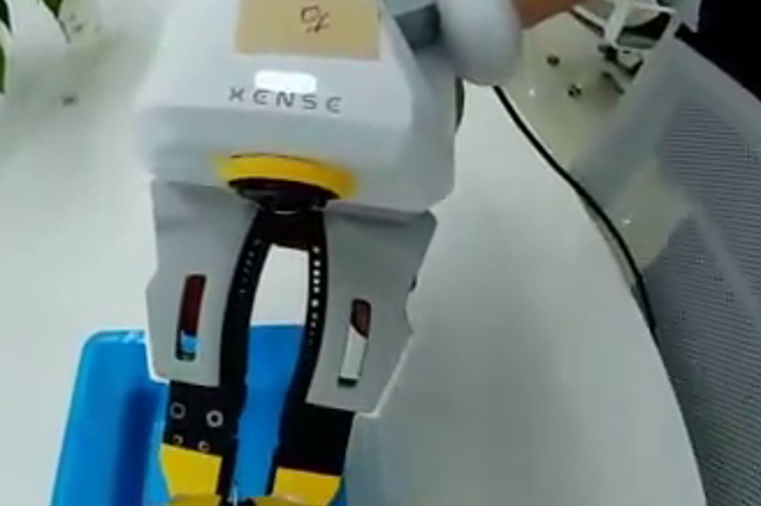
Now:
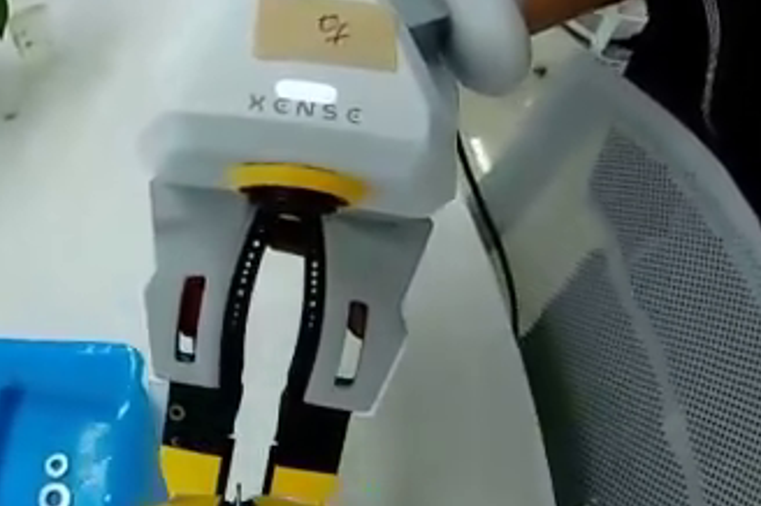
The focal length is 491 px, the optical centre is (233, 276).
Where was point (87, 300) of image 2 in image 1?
hidden
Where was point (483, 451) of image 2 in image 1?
[631, 413]
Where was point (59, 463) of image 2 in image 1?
hidden
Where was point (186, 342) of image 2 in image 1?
moved
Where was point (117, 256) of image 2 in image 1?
hidden
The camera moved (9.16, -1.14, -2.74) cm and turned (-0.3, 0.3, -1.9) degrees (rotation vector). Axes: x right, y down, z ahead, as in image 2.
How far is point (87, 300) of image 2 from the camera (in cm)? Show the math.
Same point in image 1: hidden, so can't triangulate
Estimated depth ≈ 34.5 cm
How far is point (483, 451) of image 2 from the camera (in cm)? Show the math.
Same point in image 1: (631, 413)
Lens distortion: too large to triangulate
Estimated depth ≈ 24.4 cm
